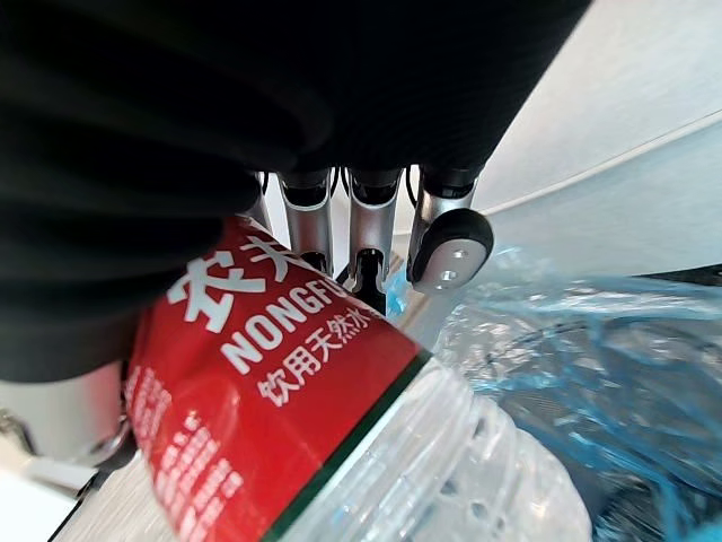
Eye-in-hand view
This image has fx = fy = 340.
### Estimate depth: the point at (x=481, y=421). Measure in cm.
roughly 7.1 cm

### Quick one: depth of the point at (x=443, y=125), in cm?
roughly 6.4 cm

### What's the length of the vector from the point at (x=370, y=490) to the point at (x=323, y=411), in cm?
roughly 1.6 cm

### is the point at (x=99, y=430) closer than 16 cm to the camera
yes

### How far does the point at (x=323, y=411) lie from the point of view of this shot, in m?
roughly 0.065 m

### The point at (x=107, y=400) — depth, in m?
roughly 0.075 m

